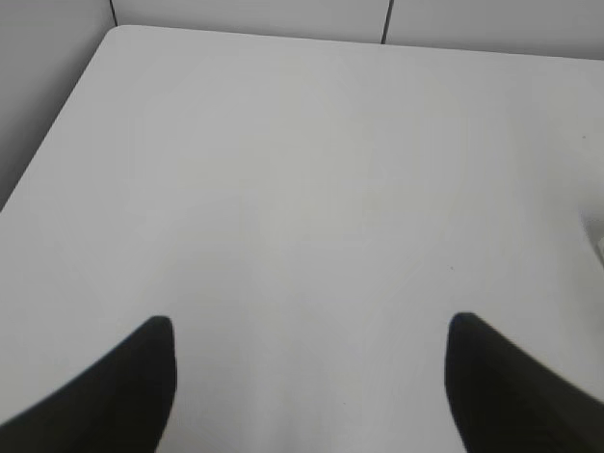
is the point at [64, 244] more distant from the lens than the point at [192, 391]
Answer yes or no.
yes

Would you say the point at [305, 295] sits under 78 centimeters away from the camera? Answer yes or no.
yes

What's the length of the vector from the point at [305, 295] to the point at [185, 111]? Use cm. Answer in a sentence.
It comes to 28.8 centimeters.

distance camera the point at [418, 108]
Use cm. Answer in a sentence.
The camera is 59.5 centimeters from the point at [418, 108].

